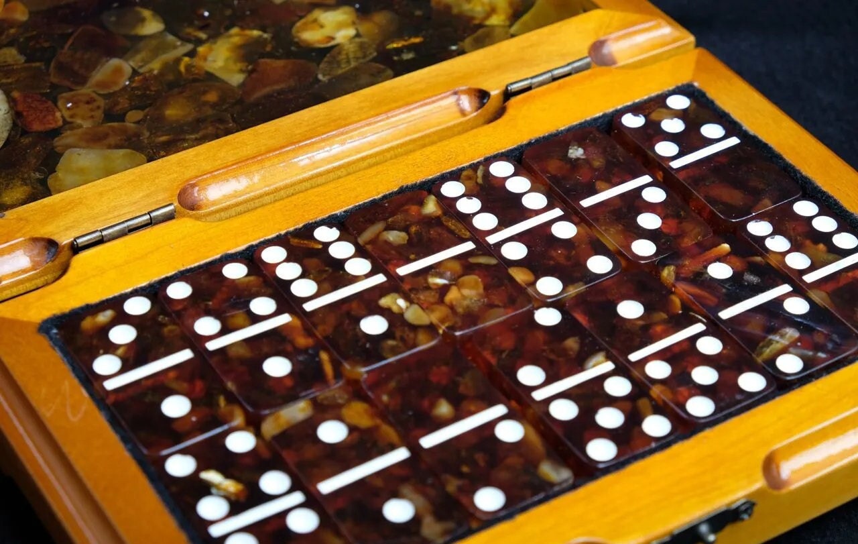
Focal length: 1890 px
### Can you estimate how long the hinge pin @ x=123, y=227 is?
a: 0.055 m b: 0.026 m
b

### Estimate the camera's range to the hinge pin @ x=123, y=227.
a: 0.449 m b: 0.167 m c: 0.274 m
a

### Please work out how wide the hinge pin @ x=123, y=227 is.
0.003 m

